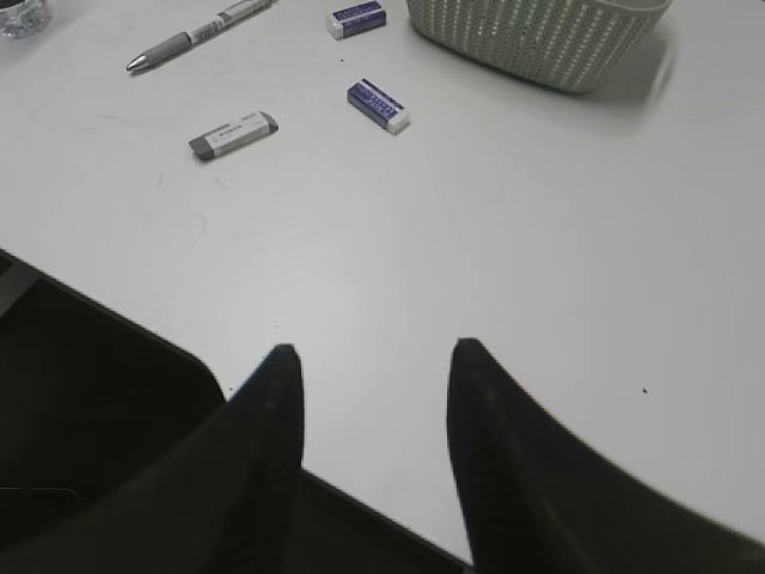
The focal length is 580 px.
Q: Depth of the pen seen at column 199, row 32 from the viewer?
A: I'd estimate 18.7 inches.
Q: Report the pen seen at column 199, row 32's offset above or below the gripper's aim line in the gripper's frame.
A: A correction of 1.8 inches up.
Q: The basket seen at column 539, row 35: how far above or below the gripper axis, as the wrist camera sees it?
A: Approximately 1.9 inches up.
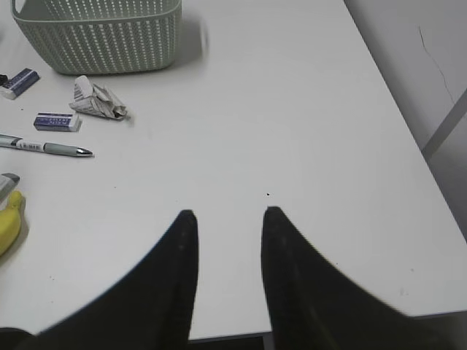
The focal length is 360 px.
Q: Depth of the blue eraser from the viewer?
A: I'd estimate 17.0 inches.
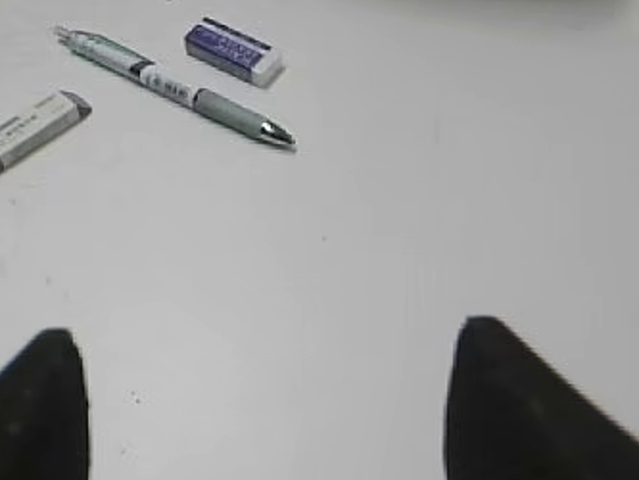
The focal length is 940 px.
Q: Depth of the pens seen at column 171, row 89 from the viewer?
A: I'd estimate 18.2 inches.
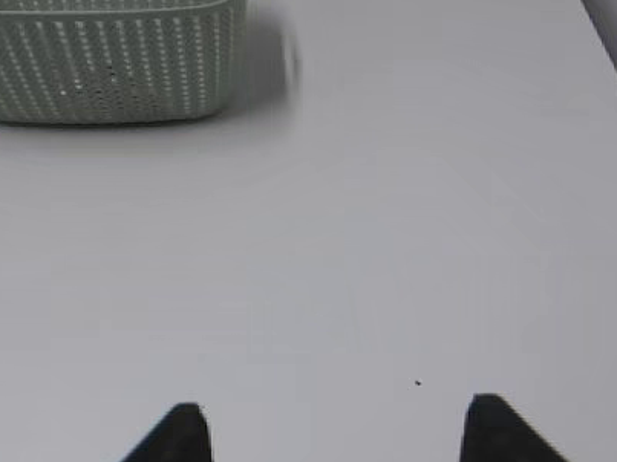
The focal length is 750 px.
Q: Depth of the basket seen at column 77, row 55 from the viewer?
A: I'd estimate 17.8 inches.
